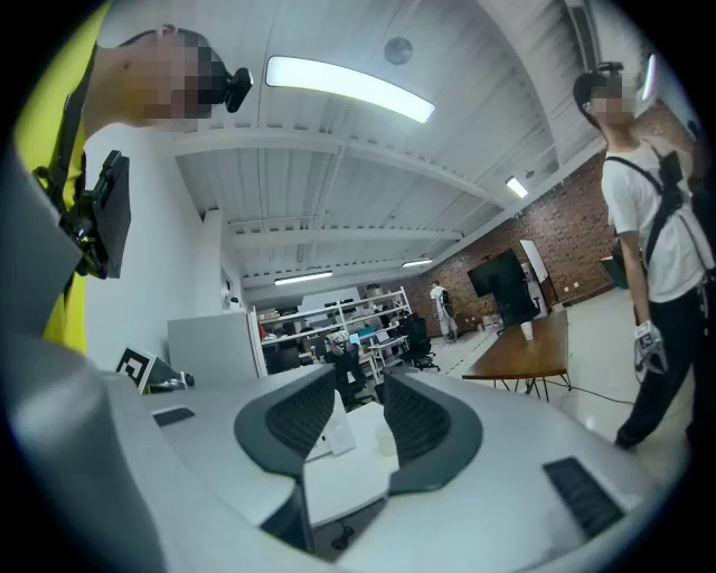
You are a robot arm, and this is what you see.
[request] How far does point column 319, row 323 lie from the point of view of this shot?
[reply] 489.2 centimeters
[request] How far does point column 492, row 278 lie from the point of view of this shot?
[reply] 332.3 centimeters
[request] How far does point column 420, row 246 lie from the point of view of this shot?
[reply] 471.6 centimeters
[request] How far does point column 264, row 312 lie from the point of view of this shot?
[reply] 326.4 centimeters
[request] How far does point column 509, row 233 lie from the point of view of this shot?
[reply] 334.9 centimeters
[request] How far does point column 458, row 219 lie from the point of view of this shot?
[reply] 363.8 centimeters
